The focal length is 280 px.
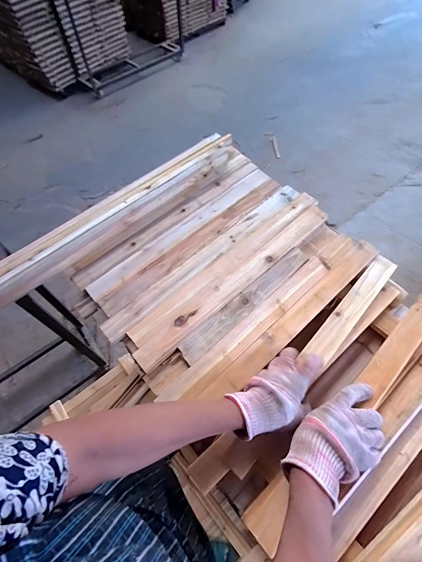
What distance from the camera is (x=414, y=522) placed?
376 millimetres

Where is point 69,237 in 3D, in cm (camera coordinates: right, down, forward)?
(-26.9, -8.4, 53.6)

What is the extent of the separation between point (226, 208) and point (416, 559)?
0.61 meters

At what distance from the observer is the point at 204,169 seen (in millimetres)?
648

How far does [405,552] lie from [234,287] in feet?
1.40

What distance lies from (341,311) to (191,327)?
0.28 meters

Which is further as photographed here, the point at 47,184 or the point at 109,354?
the point at 47,184

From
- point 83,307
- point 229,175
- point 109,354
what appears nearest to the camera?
point 83,307

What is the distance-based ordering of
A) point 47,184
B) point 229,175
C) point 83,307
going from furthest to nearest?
point 47,184
point 229,175
point 83,307

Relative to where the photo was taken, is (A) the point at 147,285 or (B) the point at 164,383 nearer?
(B) the point at 164,383

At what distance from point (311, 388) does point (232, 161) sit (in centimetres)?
53.6

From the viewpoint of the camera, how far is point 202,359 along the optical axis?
47.7 cm

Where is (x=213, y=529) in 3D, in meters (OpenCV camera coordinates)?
(0.009, 0.893, 1.014)

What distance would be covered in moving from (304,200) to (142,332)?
447mm

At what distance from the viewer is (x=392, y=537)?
0.37m

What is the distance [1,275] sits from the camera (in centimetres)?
49.9

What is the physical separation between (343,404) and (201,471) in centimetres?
23.0

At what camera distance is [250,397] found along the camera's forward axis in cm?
40.9

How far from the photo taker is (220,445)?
1.393ft

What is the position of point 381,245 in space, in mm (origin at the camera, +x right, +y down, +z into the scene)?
(1478, -308, 2439)

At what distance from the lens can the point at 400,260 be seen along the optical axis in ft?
7.58

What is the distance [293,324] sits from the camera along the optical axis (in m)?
0.51

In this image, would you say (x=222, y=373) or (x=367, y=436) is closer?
(x=367, y=436)
